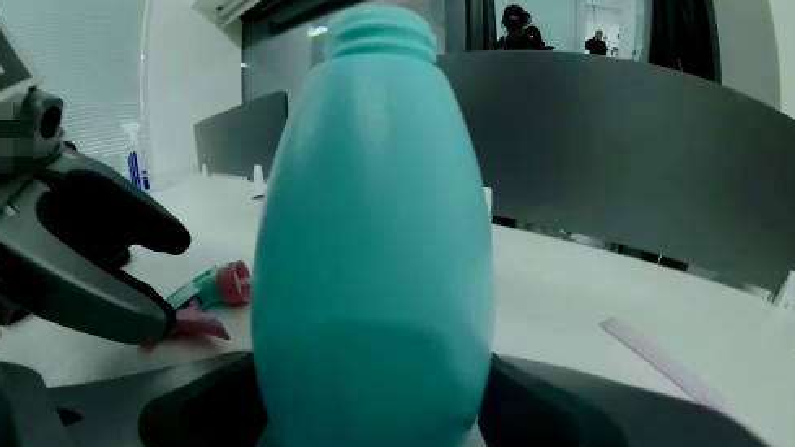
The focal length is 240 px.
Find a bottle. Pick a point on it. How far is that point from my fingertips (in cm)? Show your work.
Where the fingertips would meet: at (356, 351), depth ≈ 10.7 cm
Bottle: at (373, 299), depth ≈ 5.0 cm
Forward = object depth - fingertip depth = 5.0 - 10.7 = -5.7 cm
Right of the fingertips ≈ 0.7 cm
Down from the fingertips ≈ -4.0 cm
Distance = √(forward² + right² + down²) = √((-5.7)² + 0.7² + (-4.0)²) = 7.0 cm
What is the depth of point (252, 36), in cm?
122.2
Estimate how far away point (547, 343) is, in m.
0.135
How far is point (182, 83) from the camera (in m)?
1.046
